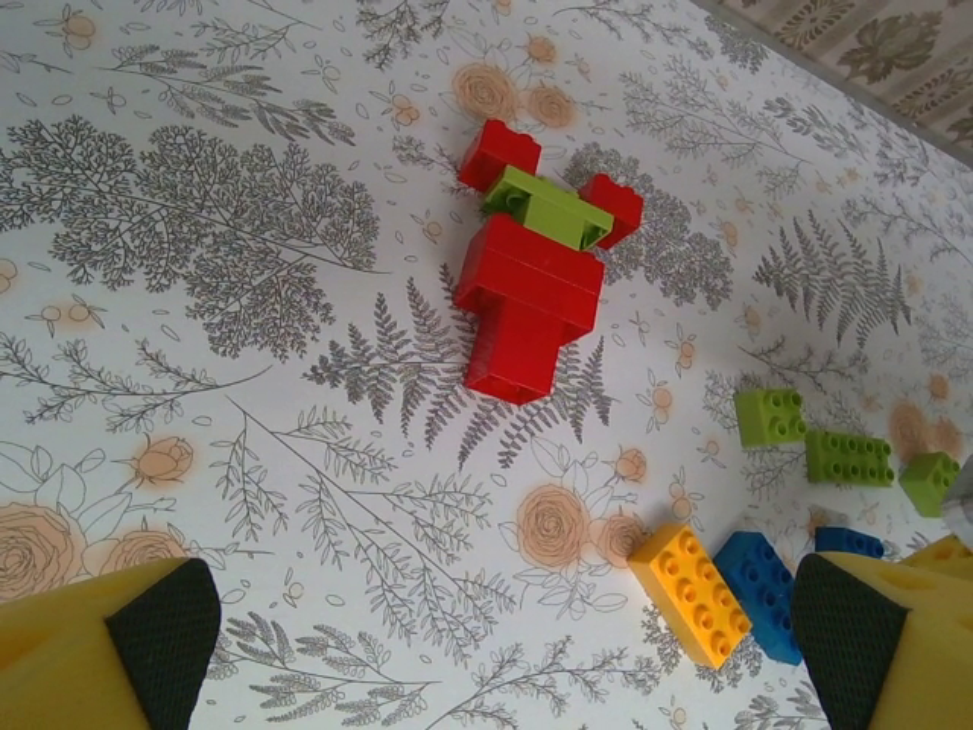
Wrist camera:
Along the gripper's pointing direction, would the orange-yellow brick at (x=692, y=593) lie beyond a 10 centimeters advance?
yes

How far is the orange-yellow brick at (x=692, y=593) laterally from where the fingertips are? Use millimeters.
97 millimeters right

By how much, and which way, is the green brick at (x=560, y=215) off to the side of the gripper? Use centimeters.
3.1 centimeters right

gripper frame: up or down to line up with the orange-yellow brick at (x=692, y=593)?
down

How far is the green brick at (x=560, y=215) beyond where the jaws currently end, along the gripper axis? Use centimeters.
22.9 centimeters

